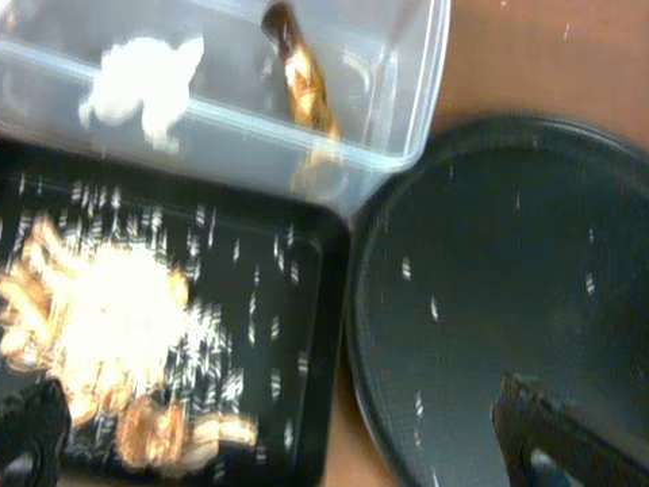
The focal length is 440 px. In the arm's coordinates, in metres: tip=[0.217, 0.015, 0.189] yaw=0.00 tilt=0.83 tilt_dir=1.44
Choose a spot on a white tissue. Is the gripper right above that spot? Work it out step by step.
White tissue: pixel (135, 87)
Spot straight below the gripper: (237, 407)
Error right in the image ≈ -0.065 m
Error up in the image ≈ 0.156 m
Image right, in the arm's axes = (cos(yaw), sin(yaw)) = (cos(0.00), sin(0.00)) = (1.000, 0.000)
Image up, in the arm's axes = (-sin(yaw), cos(yaw)) = (0.000, 1.000)
Move = error right · image right + error up · image up = -0.065 · (1.000, 0.000) + 0.156 · (0.000, 1.000) = (-0.065, 0.156) m
New position = tip + move = (0.217, 0.015) + (-0.065, 0.156) = (0.152, 0.171) m
Distance to move = √((-0.065)² + 0.156²) = 0.169 m
Lined up (within 0.02 m)? 0.169 ≥ 0.02, so no
